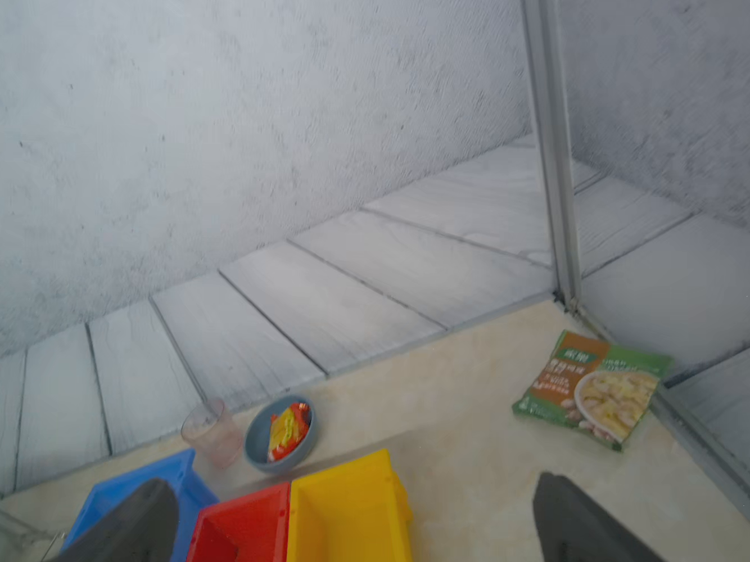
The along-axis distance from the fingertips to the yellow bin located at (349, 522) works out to 21.1 cm.
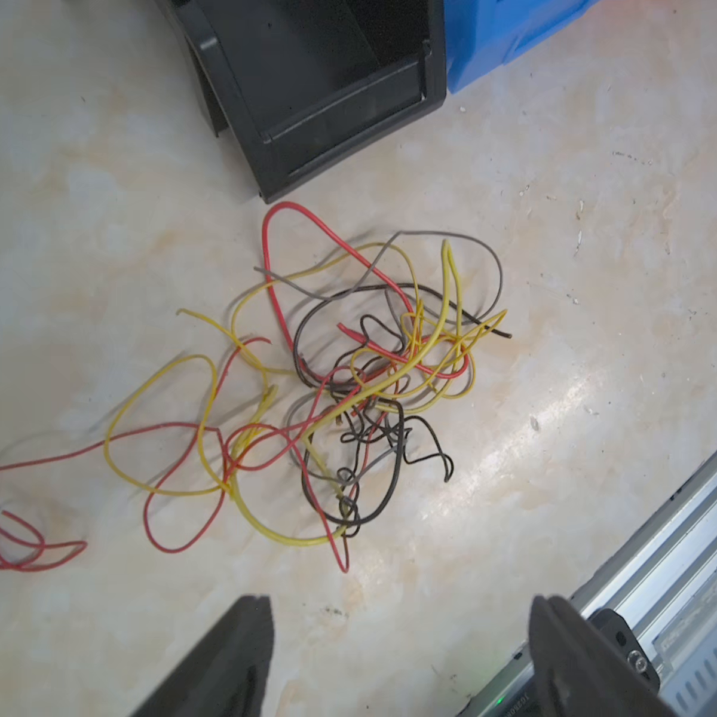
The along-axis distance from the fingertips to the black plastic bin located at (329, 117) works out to 17.2 cm.
